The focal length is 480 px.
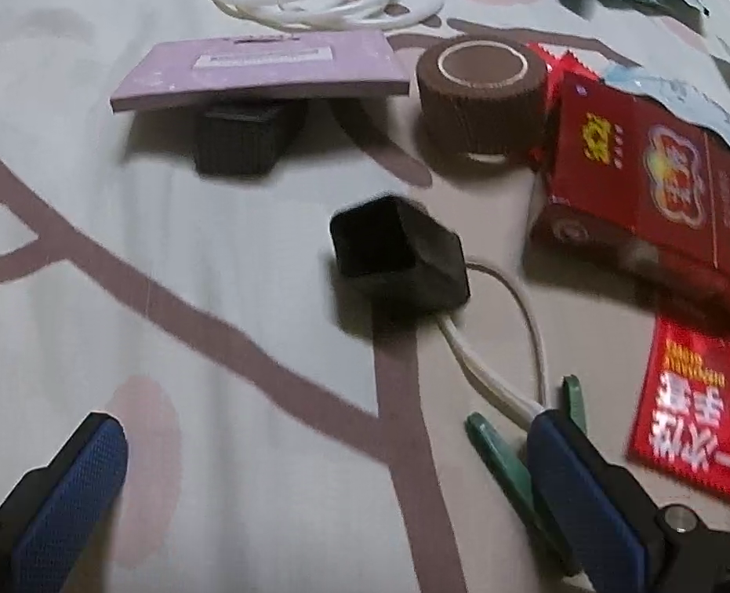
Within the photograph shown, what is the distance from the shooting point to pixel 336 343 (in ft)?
0.40

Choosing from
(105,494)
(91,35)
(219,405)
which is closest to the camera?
(105,494)

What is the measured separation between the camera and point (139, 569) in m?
0.09

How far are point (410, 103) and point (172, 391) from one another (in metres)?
0.12

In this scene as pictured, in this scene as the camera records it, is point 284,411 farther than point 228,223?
No

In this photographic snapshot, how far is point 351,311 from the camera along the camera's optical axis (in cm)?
12.7

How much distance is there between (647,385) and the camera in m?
0.12

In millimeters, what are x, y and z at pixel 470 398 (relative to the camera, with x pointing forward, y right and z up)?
(118, 27, -25)

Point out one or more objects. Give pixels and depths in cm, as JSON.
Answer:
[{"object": "sachet", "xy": [711, 419], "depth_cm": 11.1}, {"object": "small box", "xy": [245, 140], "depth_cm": 13.7}, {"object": "charger block", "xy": [399, 254], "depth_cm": 11.3}, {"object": "bedsheet", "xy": [13, 231], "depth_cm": 12.8}, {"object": "flat card", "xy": [260, 70], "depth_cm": 13.8}, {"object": "carton", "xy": [660, 207], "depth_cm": 11.7}]

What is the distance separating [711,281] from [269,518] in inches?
5.43

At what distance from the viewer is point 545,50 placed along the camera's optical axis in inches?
7.00

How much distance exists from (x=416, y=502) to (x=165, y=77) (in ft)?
0.47

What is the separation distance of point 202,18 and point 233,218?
0.12 metres

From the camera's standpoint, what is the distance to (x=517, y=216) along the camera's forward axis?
14.3 centimetres

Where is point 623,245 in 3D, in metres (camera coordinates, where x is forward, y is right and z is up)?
(0.122, 0.073, 0.014)

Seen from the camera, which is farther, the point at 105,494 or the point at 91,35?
the point at 91,35

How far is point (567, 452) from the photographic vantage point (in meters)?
0.09

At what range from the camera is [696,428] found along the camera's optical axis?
0.362 feet
